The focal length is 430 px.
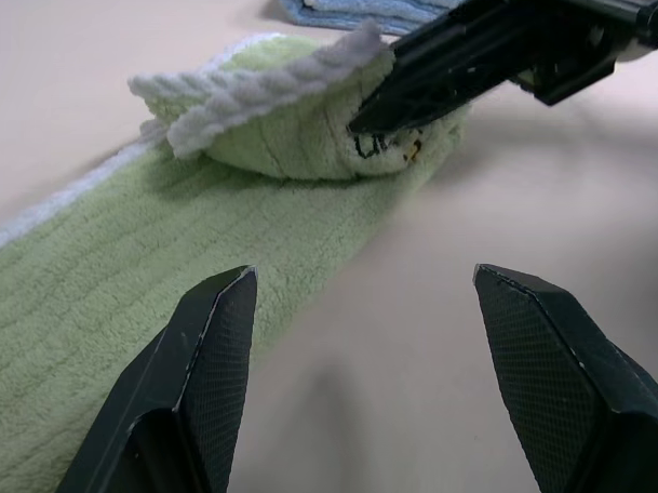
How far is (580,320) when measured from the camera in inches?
2.76

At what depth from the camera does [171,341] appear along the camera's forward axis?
68mm

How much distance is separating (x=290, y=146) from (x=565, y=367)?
0.416 ft

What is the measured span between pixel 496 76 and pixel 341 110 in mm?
57

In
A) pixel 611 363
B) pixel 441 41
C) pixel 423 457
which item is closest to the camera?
pixel 611 363

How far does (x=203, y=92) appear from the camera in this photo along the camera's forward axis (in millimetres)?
161

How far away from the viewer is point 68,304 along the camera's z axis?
0.430 feet

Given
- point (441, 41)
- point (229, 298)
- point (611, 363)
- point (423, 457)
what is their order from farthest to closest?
point (441, 41)
point (423, 457)
point (229, 298)
point (611, 363)

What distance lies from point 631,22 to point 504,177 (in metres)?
0.091

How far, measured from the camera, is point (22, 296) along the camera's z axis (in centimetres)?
13.3

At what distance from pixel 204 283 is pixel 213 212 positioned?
85 mm

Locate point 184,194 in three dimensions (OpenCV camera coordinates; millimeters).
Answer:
(-59, -21, 174)

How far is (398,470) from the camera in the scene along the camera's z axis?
0.114 metres

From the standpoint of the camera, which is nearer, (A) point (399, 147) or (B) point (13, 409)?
(B) point (13, 409)

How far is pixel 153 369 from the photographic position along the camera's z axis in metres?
0.064

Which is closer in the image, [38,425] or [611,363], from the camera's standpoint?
[611,363]

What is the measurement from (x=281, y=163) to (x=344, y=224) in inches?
1.39

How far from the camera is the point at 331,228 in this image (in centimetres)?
16.4

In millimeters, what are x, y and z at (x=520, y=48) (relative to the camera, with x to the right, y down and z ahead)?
(68, -71, 150)

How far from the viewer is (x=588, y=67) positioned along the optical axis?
0.153 metres

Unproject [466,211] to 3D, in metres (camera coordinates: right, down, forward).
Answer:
(0.061, -0.016, 0.188)

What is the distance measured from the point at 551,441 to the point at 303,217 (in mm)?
116

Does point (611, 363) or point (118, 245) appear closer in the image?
point (611, 363)
